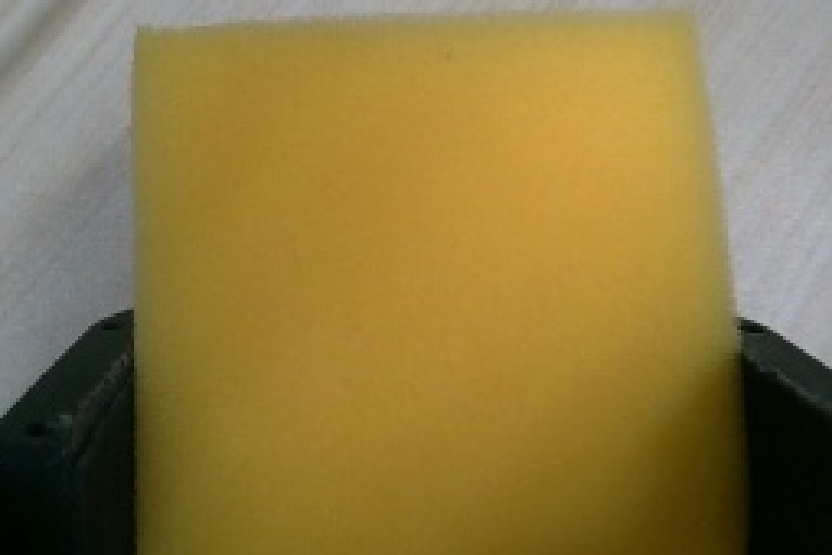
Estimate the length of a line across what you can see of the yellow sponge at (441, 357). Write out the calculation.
Physical size ≈ 6.7 cm
Endpoints: (138, 363), (735, 352)
Size in pixels = √((735 − 138)² + (363 − 352)²) = 597 px
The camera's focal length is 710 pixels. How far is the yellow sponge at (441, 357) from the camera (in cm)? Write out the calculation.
Distance = focal length × physical size ÷ size in pixels = 710 × 6.7 ÷ 597 = 8.0 cm
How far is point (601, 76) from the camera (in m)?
0.079
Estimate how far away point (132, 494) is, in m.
0.078
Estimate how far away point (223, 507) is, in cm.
7.5
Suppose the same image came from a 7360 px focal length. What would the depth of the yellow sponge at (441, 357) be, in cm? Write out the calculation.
Distance = focal length × physical size ÷ size in pixels = 7360 × 6.7 ÷ 597 = 82.6 cm
